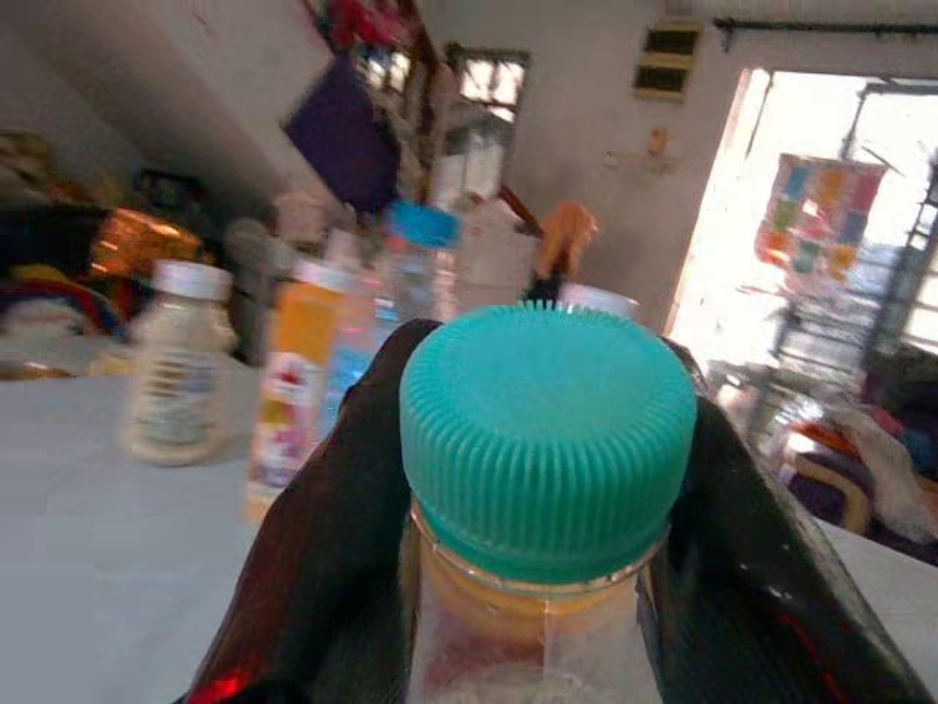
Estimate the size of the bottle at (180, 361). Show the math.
True size ≈ 13.9 cm
Endpoints: (169, 464), (192, 262)
Apparent size = sqrt((192 - 169)^2 + (464 - 262)^2) = 203 px
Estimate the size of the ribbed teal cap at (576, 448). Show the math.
True size ≈ 2.9 cm
Endpoints: (402, 428), (686, 461)
Apparent size = sqrt((686 - 402)^2 + (461 - 428)^2) = 286 px
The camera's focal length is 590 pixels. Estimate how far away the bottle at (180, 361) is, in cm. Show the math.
Depth = focal length * true size / apparent size = 590 * 13.9 / 203 = 40.4 cm
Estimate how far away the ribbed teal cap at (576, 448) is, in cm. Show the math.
Depth = focal length * true size / apparent size = 590 * 2.9 / 286 = 6.0 cm
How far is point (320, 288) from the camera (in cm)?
33.7
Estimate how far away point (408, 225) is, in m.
0.27
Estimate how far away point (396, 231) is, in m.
0.28
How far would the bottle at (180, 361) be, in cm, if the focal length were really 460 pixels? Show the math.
Depth = focal length * true size / apparent size = 460 * 13.9 / 203 = 31.5 cm
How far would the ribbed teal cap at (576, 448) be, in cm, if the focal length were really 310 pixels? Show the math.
Depth = focal length * true size / apparent size = 310 * 2.9 / 286 = 3.1 cm
